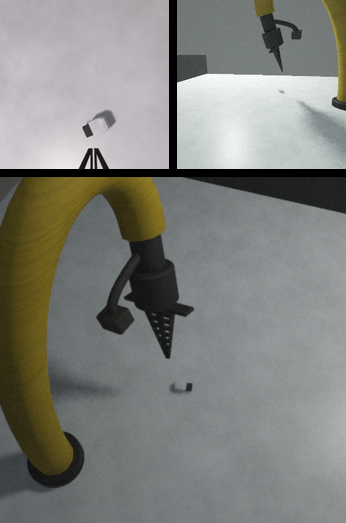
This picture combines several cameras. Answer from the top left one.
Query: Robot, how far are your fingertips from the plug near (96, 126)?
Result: 0.084 meters
